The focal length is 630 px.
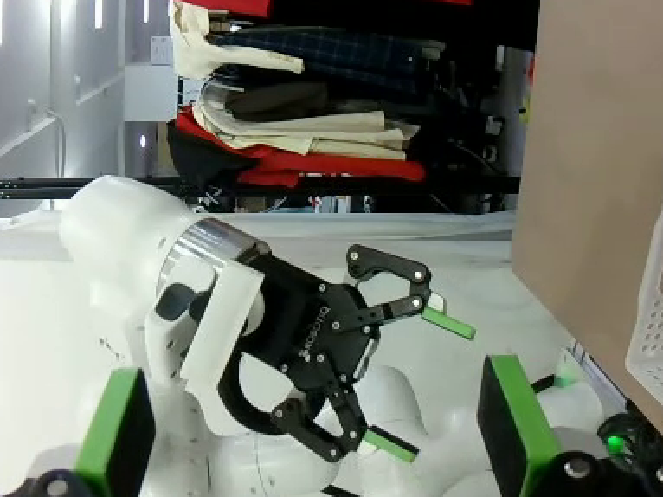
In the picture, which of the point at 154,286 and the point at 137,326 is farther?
the point at 137,326

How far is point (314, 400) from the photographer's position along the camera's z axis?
1.441ft

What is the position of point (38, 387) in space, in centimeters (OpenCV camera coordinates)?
(-94.7, 46.8, 187.3)

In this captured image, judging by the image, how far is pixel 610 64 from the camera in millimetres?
683

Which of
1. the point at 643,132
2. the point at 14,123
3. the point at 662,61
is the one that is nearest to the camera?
the point at 662,61

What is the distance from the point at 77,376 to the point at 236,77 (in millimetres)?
1072

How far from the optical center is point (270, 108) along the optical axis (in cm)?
180.2

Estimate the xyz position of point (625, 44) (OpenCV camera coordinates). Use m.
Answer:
(0.345, -0.230, 0.649)

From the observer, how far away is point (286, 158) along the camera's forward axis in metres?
1.959

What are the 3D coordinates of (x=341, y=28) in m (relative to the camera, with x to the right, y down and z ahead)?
(0.033, -0.633, 1.742)

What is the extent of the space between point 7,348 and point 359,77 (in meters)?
1.388

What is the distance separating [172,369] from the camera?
0.422 m

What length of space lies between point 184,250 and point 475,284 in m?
1.671

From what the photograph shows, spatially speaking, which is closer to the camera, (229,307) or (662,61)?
(229,307)

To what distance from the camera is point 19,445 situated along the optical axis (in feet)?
6.382

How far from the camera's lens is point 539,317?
2103mm

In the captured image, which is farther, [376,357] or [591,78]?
[376,357]

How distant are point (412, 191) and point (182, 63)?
0.903 meters

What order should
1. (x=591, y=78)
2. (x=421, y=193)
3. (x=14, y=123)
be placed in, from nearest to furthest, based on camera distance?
(x=591, y=78) → (x=421, y=193) → (x=14, y=123)

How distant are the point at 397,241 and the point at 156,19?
427.1 centimetres

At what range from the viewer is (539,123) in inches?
34.57

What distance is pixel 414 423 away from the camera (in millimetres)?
878

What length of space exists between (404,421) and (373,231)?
1416 mm
